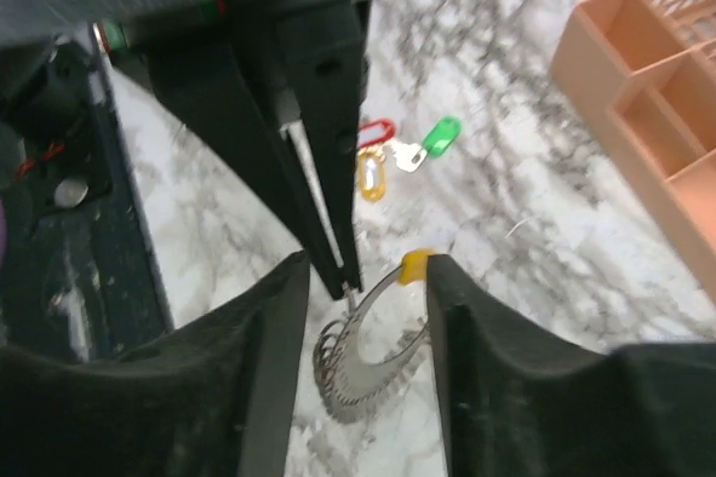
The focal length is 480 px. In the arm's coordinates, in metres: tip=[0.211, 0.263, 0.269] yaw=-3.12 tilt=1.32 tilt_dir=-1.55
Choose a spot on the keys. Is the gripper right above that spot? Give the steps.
Keys: at (372, 176)
Spot straight below the gripper: (385, 361)
Offset right in the image ≈ -0.009 m
Offset up in the image ≈ 0.162 m
Image right, in the arm's axes = (cos(yaw), sin(yaw)) = (cos(-3.12), sin(-3.12)) = (-1.000, -0.022)
Image up, in the arm's axes = (-sin(yaw), cos(yaw)) = (0.022, -1.000)
Move = offset right * image right + offset up * image up = -0.009 * (-1.000, -0.022) + 0.162 * (0.022, -1.000) = (0.013, -0.162) m
Goal = tip + move = (0.211, 0.263) + (0.013, -0.162) = (0.224, 0.101) m
Distance to move = sqrt(0.013^2 + (-0.162)^2) = 0.163 m
Lined up (within 0.02 m)? 0.163 >= 0.02, so no
